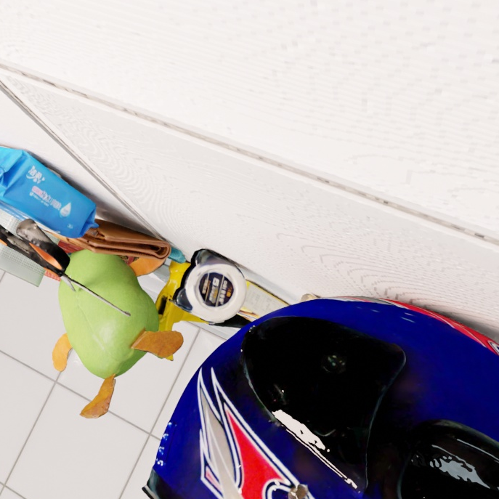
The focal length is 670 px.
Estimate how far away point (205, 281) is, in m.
0.65
